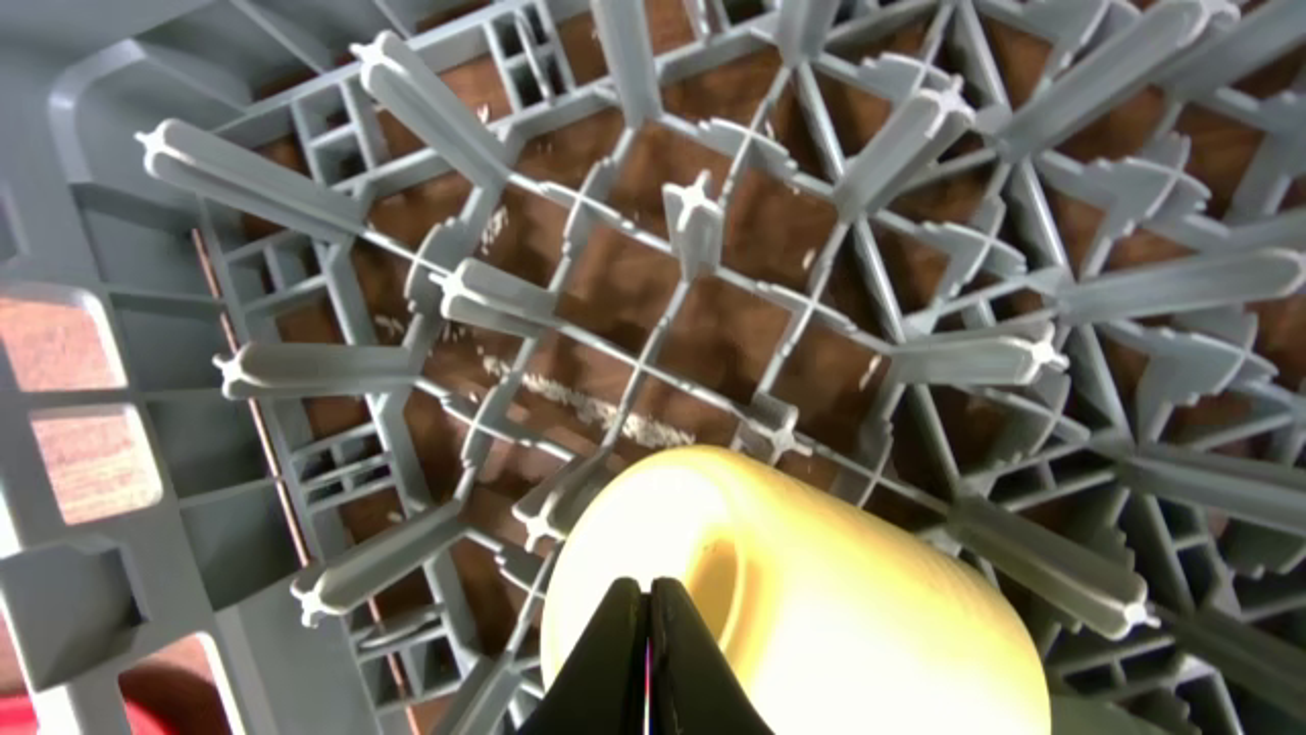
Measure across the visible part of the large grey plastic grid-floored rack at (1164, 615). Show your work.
True size ≈ 32.1 cm
Edge pixels: (123, 366), (1274, 366)
Apparent size = 1274 − 123 = 1151 px
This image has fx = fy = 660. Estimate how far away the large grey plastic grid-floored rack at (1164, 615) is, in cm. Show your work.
Depth = focal length × true size / apparent size = 660 × 32.1 / 1151 = 18.4 cm
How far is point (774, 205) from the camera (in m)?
0.220
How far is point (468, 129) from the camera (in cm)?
19.8
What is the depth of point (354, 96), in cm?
21.8
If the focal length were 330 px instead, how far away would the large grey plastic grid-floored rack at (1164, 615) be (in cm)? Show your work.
Depth = focal length × true size / apparent size = 330 × 32.1 / 1151 = 9.2 cm
